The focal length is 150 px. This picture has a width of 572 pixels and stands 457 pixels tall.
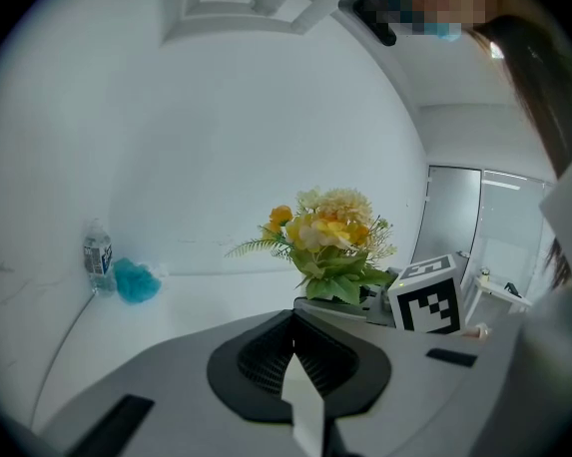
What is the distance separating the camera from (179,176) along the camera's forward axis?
1.225 ft

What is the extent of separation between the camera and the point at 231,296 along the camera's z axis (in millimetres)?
407

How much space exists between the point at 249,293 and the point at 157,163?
18.72 inches

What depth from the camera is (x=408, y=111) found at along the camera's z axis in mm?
1094

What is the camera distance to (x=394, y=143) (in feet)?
3.19

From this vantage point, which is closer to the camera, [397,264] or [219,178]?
[219,178]

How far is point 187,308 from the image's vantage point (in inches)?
12.19

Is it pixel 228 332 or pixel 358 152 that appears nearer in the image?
pixel 228 332

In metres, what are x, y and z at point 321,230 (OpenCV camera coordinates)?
(0.040, 0.003, 0.163)

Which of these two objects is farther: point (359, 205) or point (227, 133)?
point (227, 133)

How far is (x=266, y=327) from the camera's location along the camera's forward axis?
0.07 meters

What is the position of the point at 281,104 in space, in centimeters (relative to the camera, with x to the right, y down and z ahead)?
(-2.0, -46.6, 47.3)

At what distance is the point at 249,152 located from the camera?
0.46 metres

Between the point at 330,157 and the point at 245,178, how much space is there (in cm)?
41.6

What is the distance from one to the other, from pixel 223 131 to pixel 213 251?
1.286ft

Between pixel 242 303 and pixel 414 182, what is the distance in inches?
78.65

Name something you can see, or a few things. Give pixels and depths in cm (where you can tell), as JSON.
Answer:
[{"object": "small water bottle", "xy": [96, 256]}, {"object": "flowers", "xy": [332, 239], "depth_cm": 16.0}]

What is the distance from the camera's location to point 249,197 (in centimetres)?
49.9
